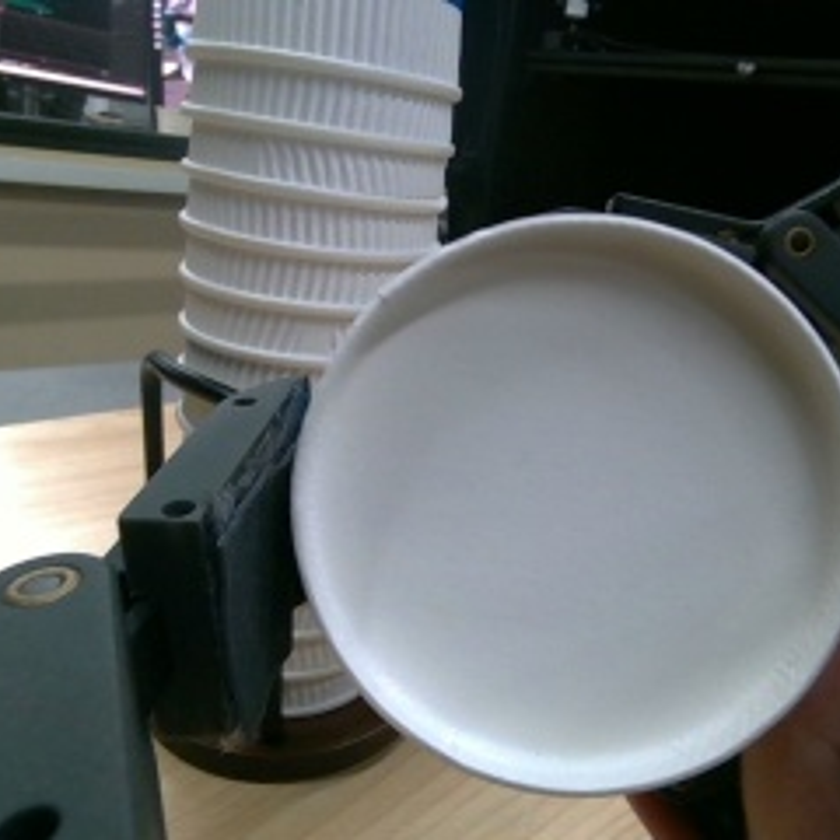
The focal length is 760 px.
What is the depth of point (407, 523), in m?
0.088
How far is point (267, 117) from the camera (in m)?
0.192
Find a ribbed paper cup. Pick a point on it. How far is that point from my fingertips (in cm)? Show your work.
Where the fingertips would meet: pixel (544, 470), depth ≈ 11.4 cm
Ribbed paper cup: pixel (285, 85), depth ≈ 19.1 cm
Ahead = object depth − fingertip depth = 19.1 − 11.4 = 7.7 cm
Right of the fingertips ≈ -5.9 cm
Down from the fingertips ≈ -9.2 cm
Distance = √(ahead² + right² + down²) = √(7.7² + (-5.9)² + (-9.2)²) = 13.4 cm
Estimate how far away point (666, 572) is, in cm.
8.5
